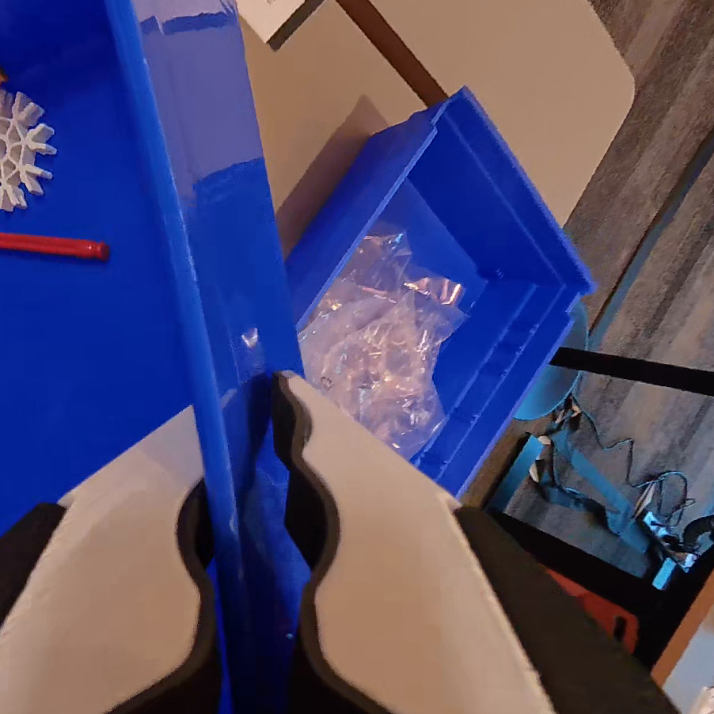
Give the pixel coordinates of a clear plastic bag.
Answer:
(381, 342)

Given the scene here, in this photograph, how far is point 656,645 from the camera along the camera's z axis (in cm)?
141.1

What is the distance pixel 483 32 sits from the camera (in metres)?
0.591

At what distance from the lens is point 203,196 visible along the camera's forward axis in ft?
0.370

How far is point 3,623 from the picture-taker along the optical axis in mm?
66

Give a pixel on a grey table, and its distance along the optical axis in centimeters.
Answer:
(529, 13), 61.8 centimeters

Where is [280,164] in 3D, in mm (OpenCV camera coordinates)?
(-63, -139, 496)

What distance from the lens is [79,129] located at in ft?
0.664

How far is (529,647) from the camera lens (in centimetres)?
7.3

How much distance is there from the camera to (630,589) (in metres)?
1.512

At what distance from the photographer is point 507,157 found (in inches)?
19.26
